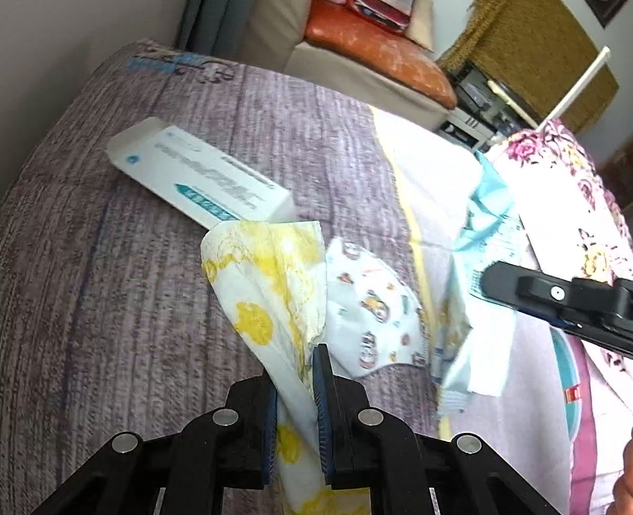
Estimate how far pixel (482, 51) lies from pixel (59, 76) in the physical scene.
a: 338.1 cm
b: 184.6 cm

b

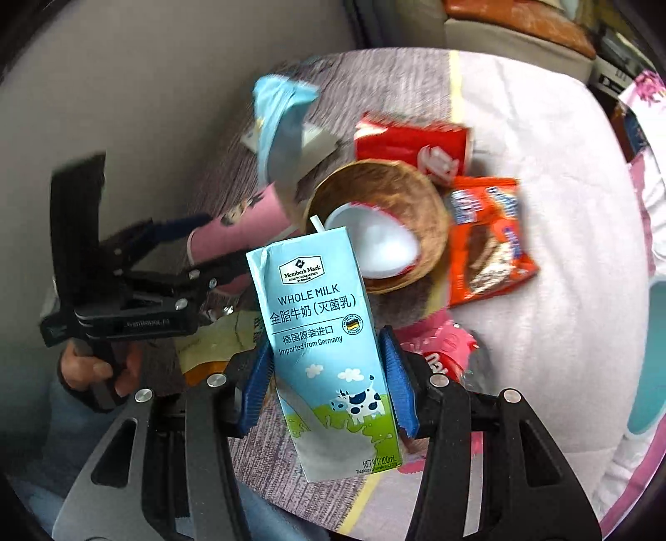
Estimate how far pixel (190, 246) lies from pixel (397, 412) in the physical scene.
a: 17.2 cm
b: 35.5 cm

a

